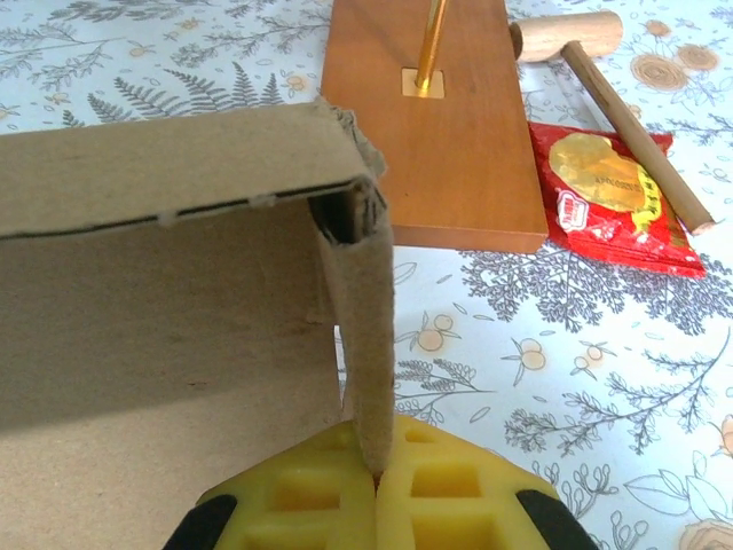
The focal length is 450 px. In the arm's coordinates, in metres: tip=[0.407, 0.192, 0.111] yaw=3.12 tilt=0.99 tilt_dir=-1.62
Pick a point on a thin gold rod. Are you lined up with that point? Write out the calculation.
Thin gold rod: at (433, 40)
Going straight down, the gripper lands at: (375, 445)
Offset right in the image ≈ 0.038 m
Offset up in the image ≈ 0.214 m
Image right, in the arm's axes = (cos(yaw), sin(yaw)) = (cos(3.12), sin(3.12)) = (-1.000, 0.022)
Image up, in the arm's axes = (-sin(yaw), cos(yaw)) = (-0.022, -1.000)
Move = offset right · image right + offset up · image up = 0.038 · (-1.000, 0.022) + 0.214 · (-0.022, -1.000) = (-0.043, -0.213) m
Target = tip + move = (0.407, 0.192) + (-0.043, -0.213) = (0.364, -0.021) m
Distance to move = √((-0.043)² + (-0.213)²) = 0.217 m
Lined up (within 0.02 m)? 0.217 ≥ 0.02, so no
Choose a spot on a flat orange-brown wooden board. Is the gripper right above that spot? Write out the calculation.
Flat orange-brown wooden board: at (430, 125)
Going straight down, the gripper lands at: (375, 445)
Offset right in the image ≈ 0.038 m
Offset up in the image ≈ 0.182 m
Image right, in the arm's axes = (cos(yaw), sin(yaw)) = (cos(3.12), sin(3.12)) = (-1.000, 0.022)
Image up, in the arm's axes = (-sin(yaw), cos(yaw)) = (-0.022, -1.000)
Move = offset right · image right + offset up · image up = 0.038 · (-1.000, 0.022) + 0.182 · (-0.022, -1.000) = (-0.042, -0.181) m
Target = tip + move = (0.407, 0.192) + (-0.042, -0.181) = (0.365, 0.011) m
Distance to move = √((-0.042)² + (-0.181)²) = 0.186 m
Lined up (within 0.02 m)? 0.186 ≥ 0.02, so no
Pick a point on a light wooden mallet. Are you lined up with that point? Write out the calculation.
Light wooden mallet: at (570, 37)
Going straight down, the gripper lands at: (375, 445)
Offset right in the image ≈ 0.139 m
Offset up in the image ≈ 0.266 m
Image right, in the arm's axes = (cos(yaw), sin(yaw)) = (cos(3.12), sin(3.12)) = (-1.000, 0.022)
Image up, in the arm's axes = (-sin(yaw), cos(yaw)) = (-0.022, -1.000)
Move = offset right · image right + offset up · image up = 0.139 · (-1.000, 0.022) + 0.266 · (-0.022, -1.000) = (-0.145, -0.263) m
Target = tip + move = (0.407, 0.192) + (-0.145, -0.263) = (0.262, -0.071) m
Distance to move = √((-0.145)² + (-0.263)²) = 0.300 m
Lined up (within 0.02 m)? 0.300 ≥ 0.02, so no
